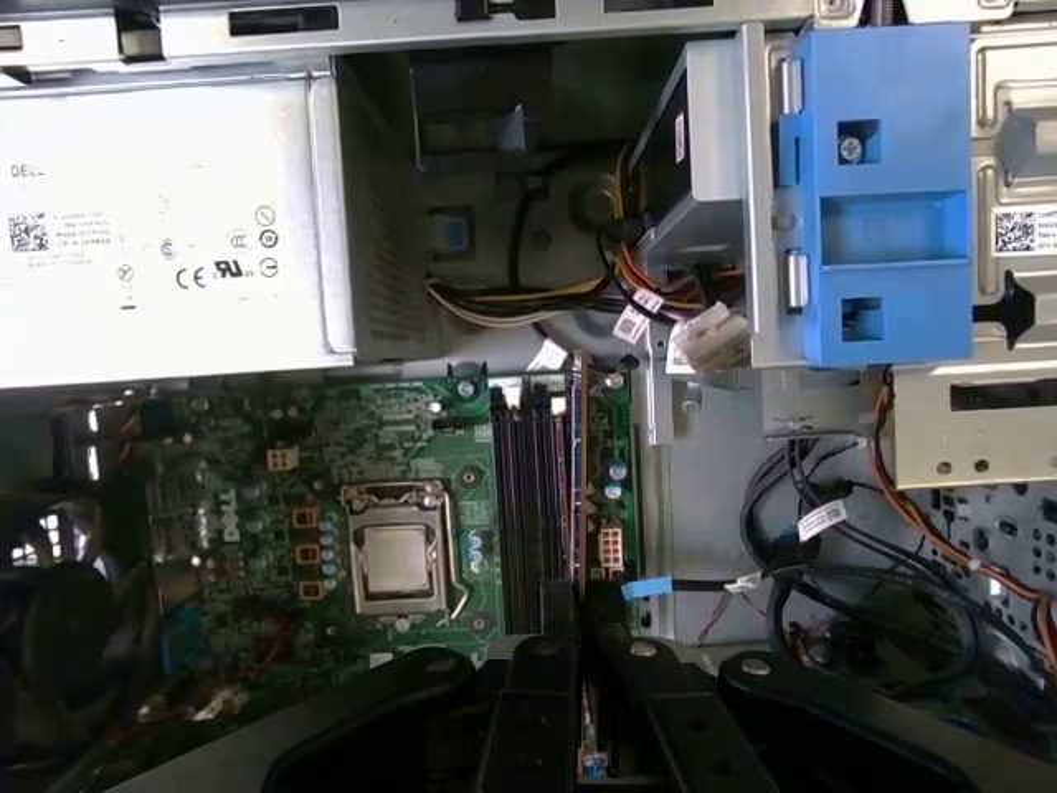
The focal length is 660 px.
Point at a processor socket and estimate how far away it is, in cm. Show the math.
Pixel: (402, 524)
Opposite edges: (398, 483), (412, 613)
Apparent size = √((412 - 398)² + (613 - 483)²) = 131 px
True size ≈ 6.5 cm
Depth = focal length × true size / apparent size = 660 × 6.5 / 131 = 32.7 cm
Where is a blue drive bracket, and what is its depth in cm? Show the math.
Pixel: (876, 152)
Opposite edges: (792, 196), (970, 195)
Apparent size = √((970 - 792)² + (196 - 195)²) = 178 px
True size ≈ 4.2 cm
Depth = focal length × true size / apparent size = 660 × 4.2 / 178 = 15.6 cm
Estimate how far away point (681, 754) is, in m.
0.081
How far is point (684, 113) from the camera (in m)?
0.173
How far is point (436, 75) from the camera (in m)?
0.168
